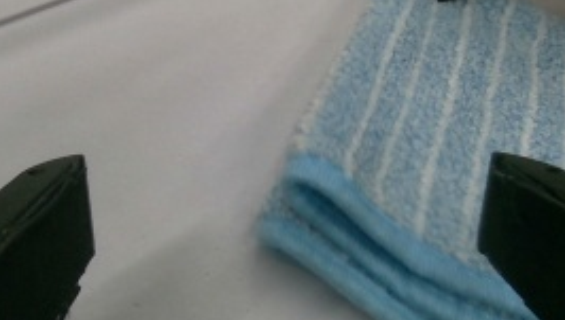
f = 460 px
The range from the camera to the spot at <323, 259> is 13.1 cm.
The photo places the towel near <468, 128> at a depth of 16.2 cm.
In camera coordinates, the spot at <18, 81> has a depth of 15.5 cm.
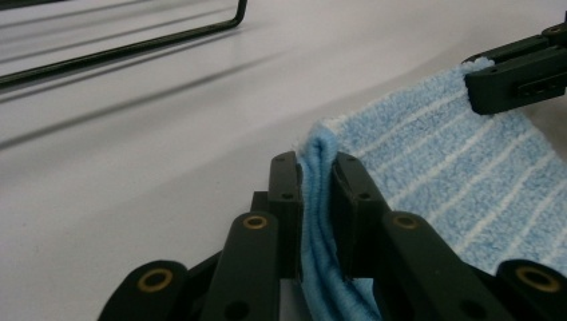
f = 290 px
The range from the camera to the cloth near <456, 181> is 11.6 cm.
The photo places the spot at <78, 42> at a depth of 12.9 cm.
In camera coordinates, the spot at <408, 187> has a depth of 10.6 cm.
